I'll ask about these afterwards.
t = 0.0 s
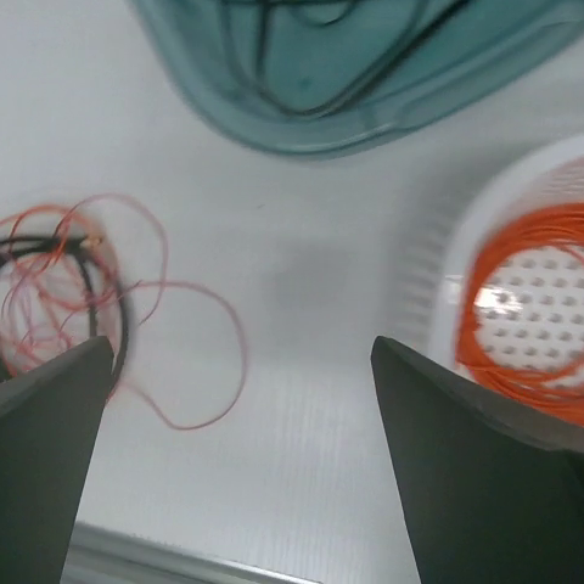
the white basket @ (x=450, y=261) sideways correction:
right by 9.6 cm
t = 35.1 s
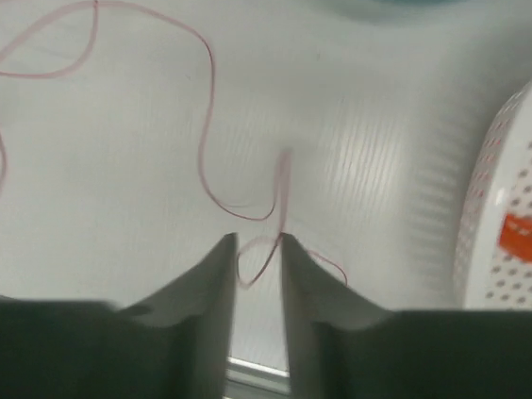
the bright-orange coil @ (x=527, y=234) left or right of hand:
right
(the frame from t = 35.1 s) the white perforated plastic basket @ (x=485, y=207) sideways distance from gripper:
right by 12.0 cm
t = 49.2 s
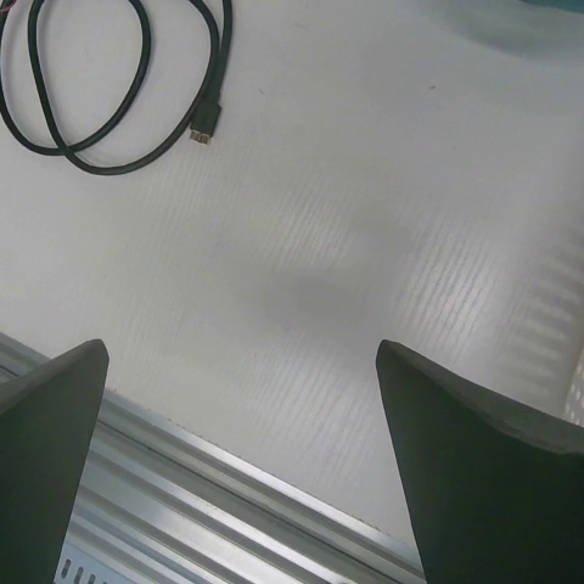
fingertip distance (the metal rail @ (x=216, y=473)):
20.9 cm
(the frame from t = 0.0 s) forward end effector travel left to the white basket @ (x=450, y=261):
6.9 cm
